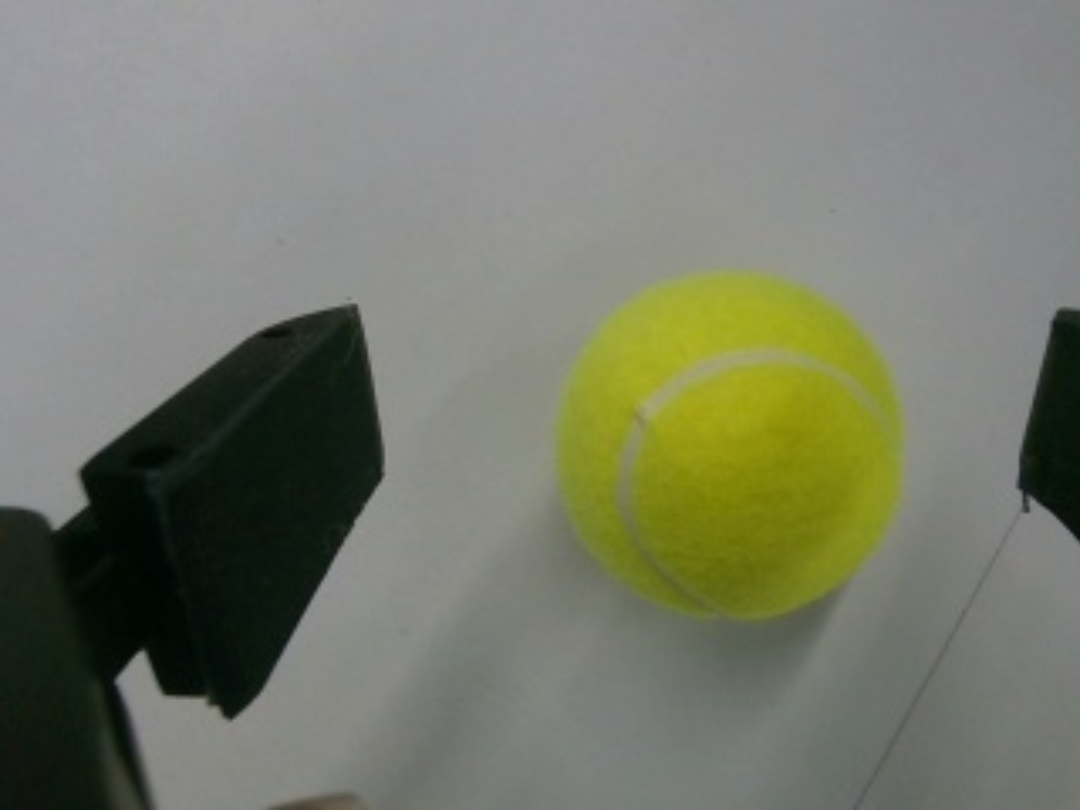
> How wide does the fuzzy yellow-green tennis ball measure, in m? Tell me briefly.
Around 0.060m, I'd say.
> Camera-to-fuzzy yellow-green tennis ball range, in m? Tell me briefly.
Approximately 0.112m.
